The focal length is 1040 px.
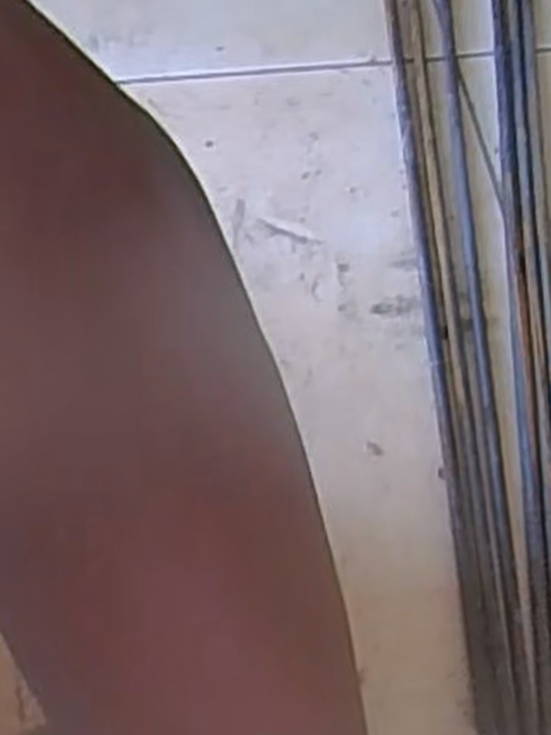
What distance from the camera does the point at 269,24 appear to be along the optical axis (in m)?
0.679

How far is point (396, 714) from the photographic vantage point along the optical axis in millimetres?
512

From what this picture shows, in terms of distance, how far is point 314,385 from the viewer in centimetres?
58.4

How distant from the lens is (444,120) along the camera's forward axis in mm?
666

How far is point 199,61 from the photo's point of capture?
0.668 metres

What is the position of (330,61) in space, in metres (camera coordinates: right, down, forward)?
(0.036, -0.200, 0.679)

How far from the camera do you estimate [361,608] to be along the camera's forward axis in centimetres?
53.3

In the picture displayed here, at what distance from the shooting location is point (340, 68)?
67.8cm

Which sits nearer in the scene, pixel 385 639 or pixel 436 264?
pixel 385 639

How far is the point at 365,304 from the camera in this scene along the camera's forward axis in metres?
0.607

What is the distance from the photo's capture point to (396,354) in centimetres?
59.5

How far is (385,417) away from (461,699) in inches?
6.10

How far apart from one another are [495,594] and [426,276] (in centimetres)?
19.3

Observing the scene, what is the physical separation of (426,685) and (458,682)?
0.054 ft

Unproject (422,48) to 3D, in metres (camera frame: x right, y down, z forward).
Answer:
(0.098, -0.212, 0.688)

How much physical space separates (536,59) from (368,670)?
0.422 metres

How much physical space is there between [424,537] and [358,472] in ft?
0.164

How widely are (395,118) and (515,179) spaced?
8.6 centimetres

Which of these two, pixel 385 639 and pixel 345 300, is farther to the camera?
pixel 345 300

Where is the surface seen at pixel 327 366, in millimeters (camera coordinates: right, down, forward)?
(30, 0, 591)
